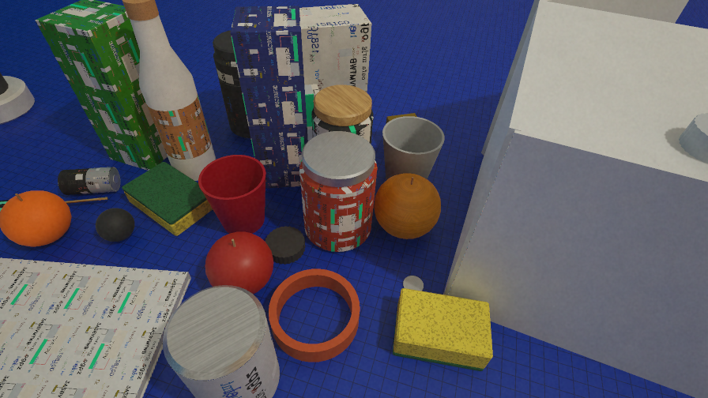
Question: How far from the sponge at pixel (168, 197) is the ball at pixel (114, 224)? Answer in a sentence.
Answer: The direct distance between the ball at pixel (114, 224) and the sponge at pixel (168, 197) works out to 0.066 m.

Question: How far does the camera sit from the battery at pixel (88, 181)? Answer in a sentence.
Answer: From where the picture was taken, the battery at pixel (88, 181) is about 0.504 m away.

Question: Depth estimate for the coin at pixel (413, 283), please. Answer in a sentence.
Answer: The range from the camera to the coin at pixel (413, 283) is 0.446 m.

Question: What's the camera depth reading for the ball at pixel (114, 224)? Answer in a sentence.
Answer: From the lens, the ball at pixel (114, 224) is about 0.449 m away.

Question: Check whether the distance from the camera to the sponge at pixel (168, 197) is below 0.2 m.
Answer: No

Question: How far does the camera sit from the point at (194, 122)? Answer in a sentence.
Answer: The camera's distance to the point at (194, 122) comes out to 0.494 m.

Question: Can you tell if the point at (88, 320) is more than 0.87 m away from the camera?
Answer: No

